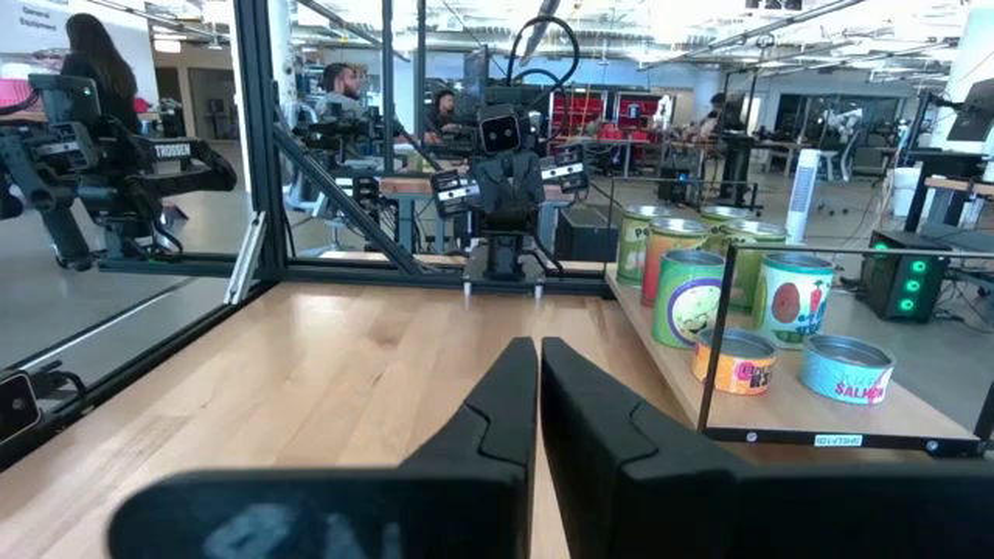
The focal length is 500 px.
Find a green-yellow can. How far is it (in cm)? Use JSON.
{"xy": [632, 232], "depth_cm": 66.2}
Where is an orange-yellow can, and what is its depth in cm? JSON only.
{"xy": [743, 374], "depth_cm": 40.1}
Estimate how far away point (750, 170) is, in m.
5.09
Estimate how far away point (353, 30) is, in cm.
438.2
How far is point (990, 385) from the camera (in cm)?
237.8
